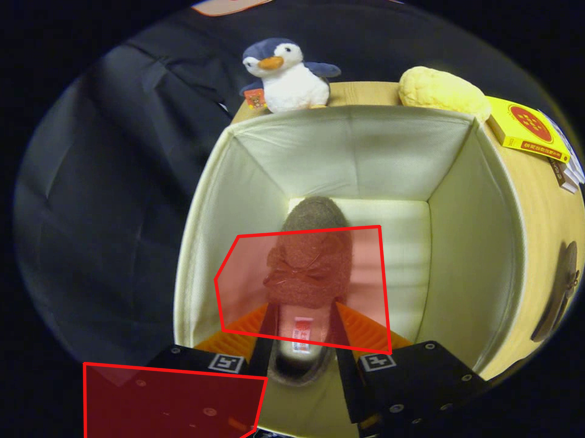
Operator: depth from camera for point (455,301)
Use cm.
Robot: 11.5 centimeters.
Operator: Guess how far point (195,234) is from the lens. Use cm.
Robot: 11.8 centimeters.
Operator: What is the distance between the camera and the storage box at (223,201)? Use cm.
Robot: 14.0 centimeters.
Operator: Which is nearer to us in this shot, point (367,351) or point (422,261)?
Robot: Point (367,351).
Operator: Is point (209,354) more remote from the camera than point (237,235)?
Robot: No.
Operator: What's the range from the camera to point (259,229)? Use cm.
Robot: 18.7 centimeters.
